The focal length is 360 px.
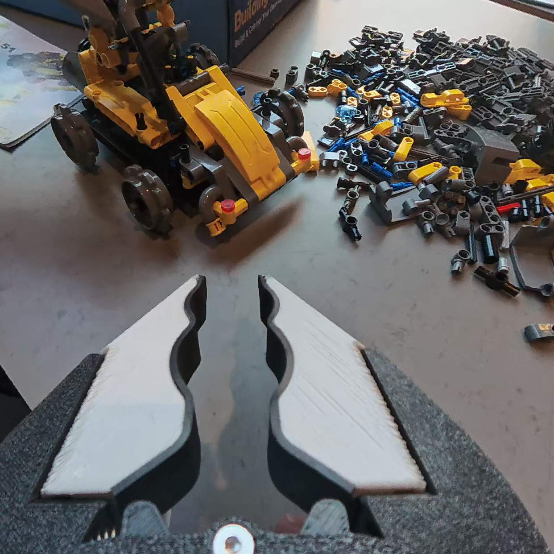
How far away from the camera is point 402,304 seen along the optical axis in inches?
8.22

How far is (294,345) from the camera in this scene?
97 millimetres

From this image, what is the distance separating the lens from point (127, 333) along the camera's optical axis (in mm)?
96

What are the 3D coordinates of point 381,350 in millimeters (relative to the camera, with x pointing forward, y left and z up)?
(190, -52, -41)

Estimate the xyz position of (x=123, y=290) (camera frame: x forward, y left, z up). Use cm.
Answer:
(19.5, 8.8, -1.0)

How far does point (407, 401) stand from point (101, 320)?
16.0 centimetres

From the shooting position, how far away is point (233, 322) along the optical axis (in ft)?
0.626

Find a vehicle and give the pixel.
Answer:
(225,127)

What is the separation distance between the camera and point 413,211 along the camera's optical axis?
0.808 feet

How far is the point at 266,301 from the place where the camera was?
5.01 inches

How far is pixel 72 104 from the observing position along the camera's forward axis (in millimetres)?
291

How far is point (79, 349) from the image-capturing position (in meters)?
0.171

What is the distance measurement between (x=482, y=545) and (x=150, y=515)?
0.052 metres
